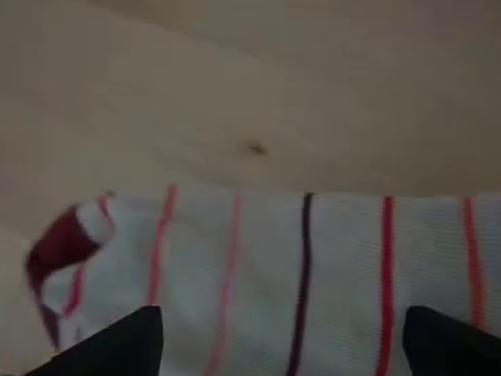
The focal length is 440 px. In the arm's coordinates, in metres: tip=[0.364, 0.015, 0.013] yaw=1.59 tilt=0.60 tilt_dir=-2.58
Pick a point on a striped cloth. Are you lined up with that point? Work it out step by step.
Striped cloth: at (285, 276)
Spot straight below the gripper: (297, 321)
Gap right in the image ~ -0.003 m
Gap up in the image ~ 0.013 m
Image right, in the arm's axes = (cos(yaw), sin(yaw)) = (cos(1.59), sin(1.59)) = (-0.019, 1.000)
Image up, in the arm's axes = (-sin(yaw), cos(yaw)) = (-1.000, -0.019)
Move = gap right * image right + gap up * image up = -0.003 * (-0.019, 1.000) + 0.013 * (-1.000, -0.019) = (-0.013, -0.003) m
New position = tip + move = (0.364, 0.015) + (-0.013, -0.003) = (0.351, 0.012) m
Distance to move = sqrt((-0.013)**2 + (-0.003)**2) = 0.013 m
Lined up (within 0.02 m)? 0.013 < 0.02, so yes
